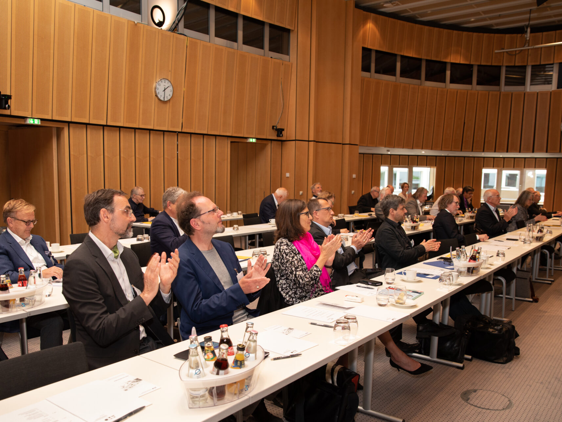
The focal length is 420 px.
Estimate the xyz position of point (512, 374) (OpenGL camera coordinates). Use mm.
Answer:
(2102, -1481, -3824)

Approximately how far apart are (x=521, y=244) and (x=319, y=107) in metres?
7.45

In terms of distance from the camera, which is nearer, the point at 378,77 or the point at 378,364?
the point at 378,364

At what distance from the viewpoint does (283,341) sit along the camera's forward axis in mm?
2305

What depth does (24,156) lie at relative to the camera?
8.75 metres

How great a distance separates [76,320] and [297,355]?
128cm

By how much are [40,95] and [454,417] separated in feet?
25.4

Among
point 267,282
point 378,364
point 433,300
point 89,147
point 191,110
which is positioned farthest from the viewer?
point 191,110

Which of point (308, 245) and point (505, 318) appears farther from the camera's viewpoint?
point (505, 318)

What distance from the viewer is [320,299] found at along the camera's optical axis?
124 inches

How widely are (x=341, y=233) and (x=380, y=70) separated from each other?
928cm

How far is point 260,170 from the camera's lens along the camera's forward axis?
11.9m

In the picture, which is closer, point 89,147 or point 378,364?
point 378,364

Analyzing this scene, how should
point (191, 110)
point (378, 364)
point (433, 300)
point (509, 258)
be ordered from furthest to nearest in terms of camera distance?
point (191, 110) > point (509, 258) > point (378, 364) > point (433, 300)

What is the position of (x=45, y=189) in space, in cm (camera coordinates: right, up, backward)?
(-456, 41, -821)

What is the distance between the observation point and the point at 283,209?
3.53m

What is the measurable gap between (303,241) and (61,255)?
3.00 meters

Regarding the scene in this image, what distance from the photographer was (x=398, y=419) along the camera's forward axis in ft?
9.81

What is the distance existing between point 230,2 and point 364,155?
7.55 m

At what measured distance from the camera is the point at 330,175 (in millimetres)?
12740

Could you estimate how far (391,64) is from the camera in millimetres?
14264

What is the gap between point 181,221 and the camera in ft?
9.79

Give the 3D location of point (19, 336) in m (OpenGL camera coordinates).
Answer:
(-2.84, -1.36, -4.60)
